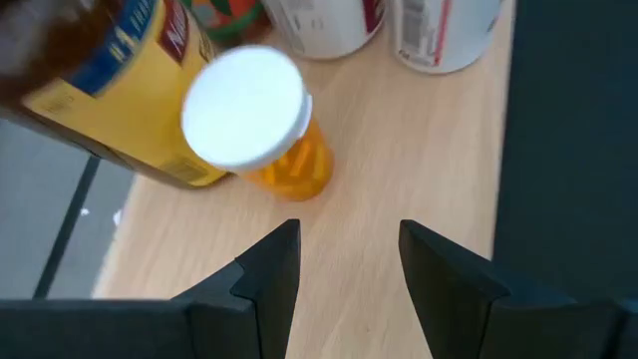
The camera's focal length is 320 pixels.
**Project the fingertip-to-small orange white-capped bottle at (261,126) vector onto the approach axis: how long is it?**
Approx. 0.006 m

**Where's the yellow-labelled amber jar at (110,90) relative to you, gripper frame, all three ways?**
Left by 0.077 m, up by 0.048 m, forward by 0.008 m

**Alignment to the small orange white-capped bottle at (261,126), two components please: lateral and vertical.**
Left by 0.029 m, up by 0.037 m

